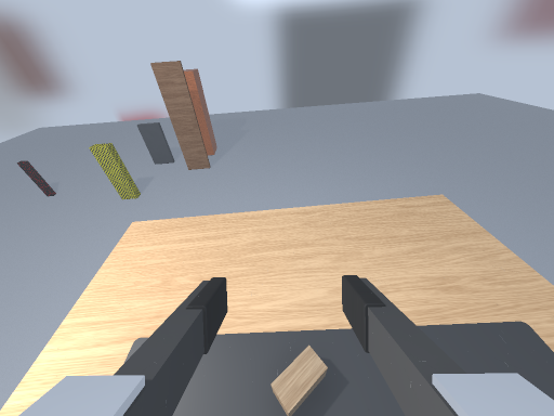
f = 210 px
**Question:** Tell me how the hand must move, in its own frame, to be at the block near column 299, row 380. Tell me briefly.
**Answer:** Looks like 0.019 m right, 0.153 m down and 0.101 m forward.

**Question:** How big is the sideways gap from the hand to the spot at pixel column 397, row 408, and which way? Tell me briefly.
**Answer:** Probably 0.139 m right.

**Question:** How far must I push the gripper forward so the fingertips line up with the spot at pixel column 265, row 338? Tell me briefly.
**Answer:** 0.172 m along the approach axis.

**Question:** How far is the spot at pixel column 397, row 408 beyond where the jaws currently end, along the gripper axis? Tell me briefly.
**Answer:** 0.105 m in the pointing direction.

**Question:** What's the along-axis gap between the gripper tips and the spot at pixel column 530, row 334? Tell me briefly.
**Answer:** Still 0.166 m.

